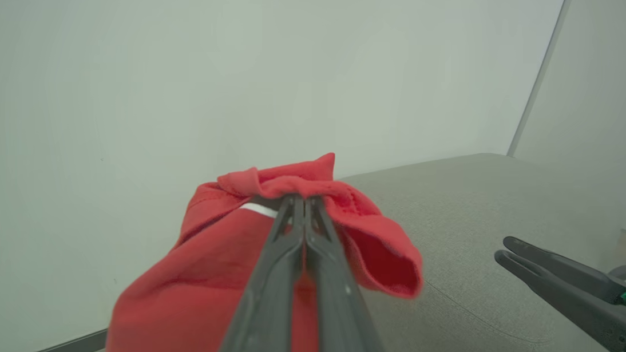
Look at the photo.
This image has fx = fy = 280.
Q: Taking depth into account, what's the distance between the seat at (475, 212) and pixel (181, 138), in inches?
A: 24.6 inches.
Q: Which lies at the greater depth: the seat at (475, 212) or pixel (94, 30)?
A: The seat at (475, 212).
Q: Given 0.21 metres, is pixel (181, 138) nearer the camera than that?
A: No.
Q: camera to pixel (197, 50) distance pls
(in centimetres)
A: 47.9 centimetres.
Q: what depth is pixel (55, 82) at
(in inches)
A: 14.8 inches.
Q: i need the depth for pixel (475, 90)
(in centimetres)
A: 108.5 centimetres.
